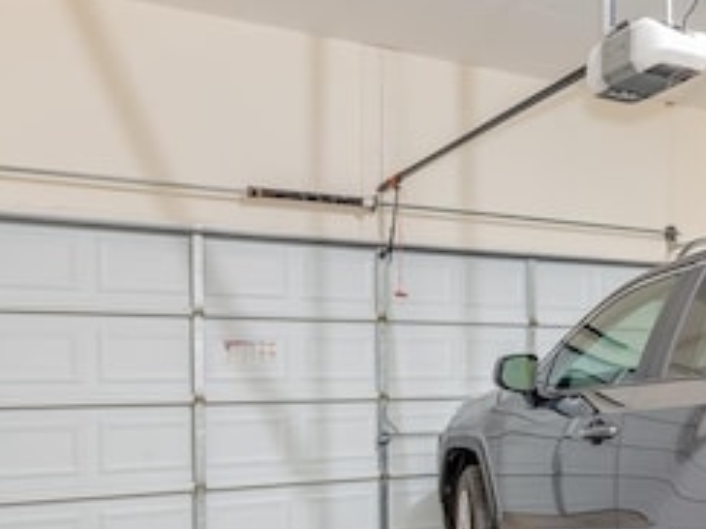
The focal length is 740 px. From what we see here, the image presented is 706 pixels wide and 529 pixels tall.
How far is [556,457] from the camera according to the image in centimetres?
292

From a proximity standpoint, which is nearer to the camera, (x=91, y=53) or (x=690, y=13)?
(x=690, y=13)

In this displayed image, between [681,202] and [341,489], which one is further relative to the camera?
[681,202]

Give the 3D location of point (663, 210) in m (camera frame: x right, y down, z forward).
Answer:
(2.79, -0.48, 6.26)

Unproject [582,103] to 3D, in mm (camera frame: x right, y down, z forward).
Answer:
(1982, -1330, 6200)

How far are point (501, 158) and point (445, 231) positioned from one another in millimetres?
784

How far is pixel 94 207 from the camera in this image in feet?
17.0

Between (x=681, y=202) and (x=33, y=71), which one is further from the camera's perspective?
(x=681, y=202)

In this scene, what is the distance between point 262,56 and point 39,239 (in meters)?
1.88

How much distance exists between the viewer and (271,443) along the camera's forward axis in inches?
204

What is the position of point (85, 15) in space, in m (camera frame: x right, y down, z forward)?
(-1.53, -1.46, 5.32)

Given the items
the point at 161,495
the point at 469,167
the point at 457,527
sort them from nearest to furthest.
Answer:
the point at 457,527 < the point at 161,495 < the point at 469,167

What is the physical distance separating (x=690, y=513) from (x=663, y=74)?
1609 millimetres

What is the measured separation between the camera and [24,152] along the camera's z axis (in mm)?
5123

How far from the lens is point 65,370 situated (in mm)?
4962

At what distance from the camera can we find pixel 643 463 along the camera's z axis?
7.61 ft

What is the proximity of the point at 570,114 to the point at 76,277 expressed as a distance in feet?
12.8

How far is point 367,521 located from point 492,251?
7.43 feet

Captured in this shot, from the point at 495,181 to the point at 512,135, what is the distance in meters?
0.43

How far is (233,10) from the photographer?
5409mm

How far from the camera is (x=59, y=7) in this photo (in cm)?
531

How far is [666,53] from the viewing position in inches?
102

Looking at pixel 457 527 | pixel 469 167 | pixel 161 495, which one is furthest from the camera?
pixel 469 167
